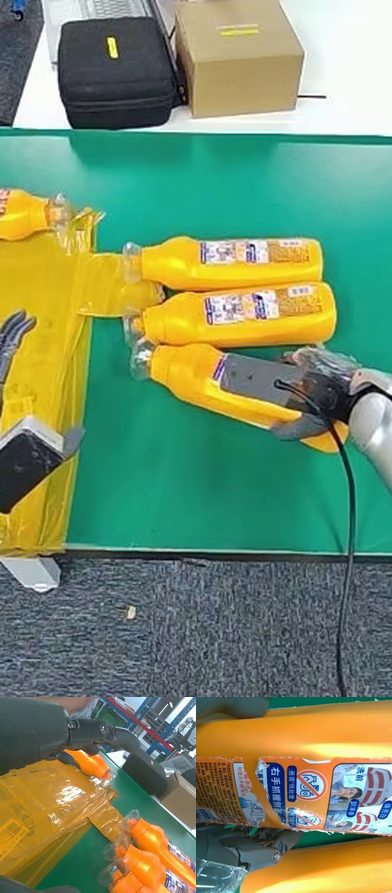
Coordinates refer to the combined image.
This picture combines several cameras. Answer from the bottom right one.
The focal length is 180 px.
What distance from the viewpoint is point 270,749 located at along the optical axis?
86mm

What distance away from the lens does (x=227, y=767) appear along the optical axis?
90 millimetres

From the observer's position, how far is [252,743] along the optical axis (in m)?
0.087

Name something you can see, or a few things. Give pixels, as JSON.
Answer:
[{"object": "label", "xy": [287, 795]}]

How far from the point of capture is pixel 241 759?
88 mm

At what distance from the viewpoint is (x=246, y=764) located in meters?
0.089

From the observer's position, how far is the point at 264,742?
86mm

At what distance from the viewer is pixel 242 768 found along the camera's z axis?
90 mm

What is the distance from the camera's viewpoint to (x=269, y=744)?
0.086m
